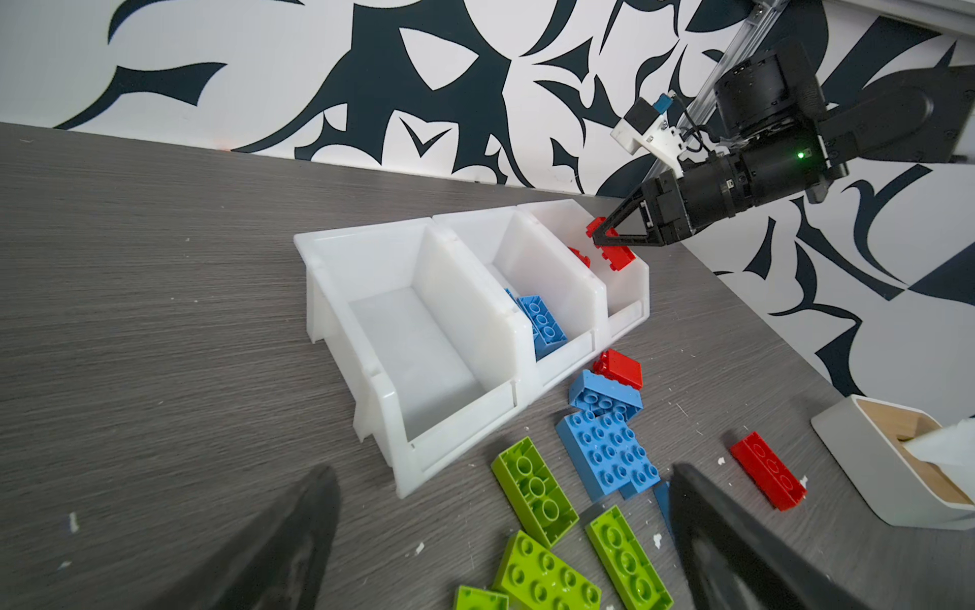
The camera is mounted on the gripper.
If a vertical crop line were drawn between the studded blue lego at 550,337 and the red block at 780,486, which side, right or left, should you keep to retain the red block at 780,486? Right.
With image rows numbered from the top starting at zero, is the row number of the red block at 780,486 smaller than that of the studded blue lego at 550,337? No.
Which is horizontally closer to the image's right edge, the red block at 780,486 or the studded blue lego at 550,337? The red block.
